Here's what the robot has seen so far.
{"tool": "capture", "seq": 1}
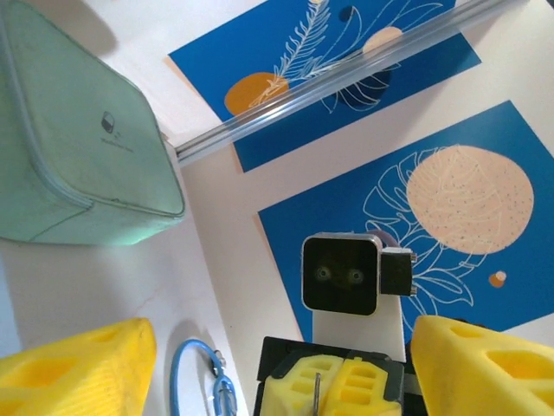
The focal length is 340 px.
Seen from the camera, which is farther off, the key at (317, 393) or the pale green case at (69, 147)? The pale green case.
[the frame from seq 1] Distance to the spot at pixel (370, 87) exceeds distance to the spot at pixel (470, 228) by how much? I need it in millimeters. 149 mm.
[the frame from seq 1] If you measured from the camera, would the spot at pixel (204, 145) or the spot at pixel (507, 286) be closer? The spot at pixel (507, 286).
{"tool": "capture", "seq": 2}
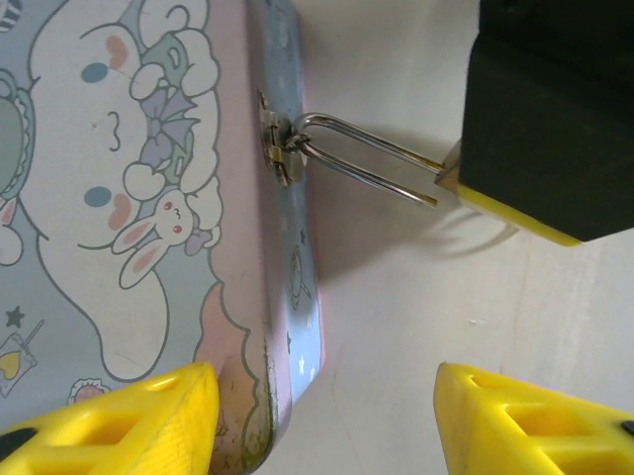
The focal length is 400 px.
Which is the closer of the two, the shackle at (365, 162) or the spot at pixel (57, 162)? The spot at pixel (57, 162).
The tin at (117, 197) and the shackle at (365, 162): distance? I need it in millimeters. 95 mm.
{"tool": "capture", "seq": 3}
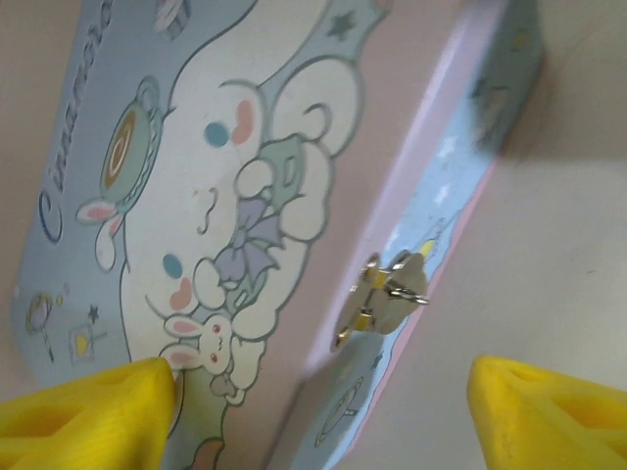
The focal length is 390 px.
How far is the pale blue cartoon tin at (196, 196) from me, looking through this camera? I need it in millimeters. 95 mm.
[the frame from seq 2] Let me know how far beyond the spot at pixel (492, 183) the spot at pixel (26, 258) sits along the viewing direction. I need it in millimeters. 23 mm.
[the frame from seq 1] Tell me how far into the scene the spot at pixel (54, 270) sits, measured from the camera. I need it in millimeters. 351 mm.
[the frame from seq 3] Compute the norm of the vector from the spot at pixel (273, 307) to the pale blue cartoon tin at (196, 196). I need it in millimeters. 35 mm.
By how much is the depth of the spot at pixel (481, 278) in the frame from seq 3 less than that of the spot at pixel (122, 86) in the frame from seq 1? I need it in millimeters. 356 mm.
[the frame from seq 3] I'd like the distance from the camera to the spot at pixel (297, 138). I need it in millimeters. 79 mm.
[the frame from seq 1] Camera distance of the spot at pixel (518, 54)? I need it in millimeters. 759 mm.
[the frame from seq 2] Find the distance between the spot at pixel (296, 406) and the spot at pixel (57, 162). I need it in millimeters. 126 mm.
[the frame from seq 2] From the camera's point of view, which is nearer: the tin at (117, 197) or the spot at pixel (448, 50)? The tin at (117, 197).
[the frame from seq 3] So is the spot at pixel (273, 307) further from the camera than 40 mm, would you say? Yes.
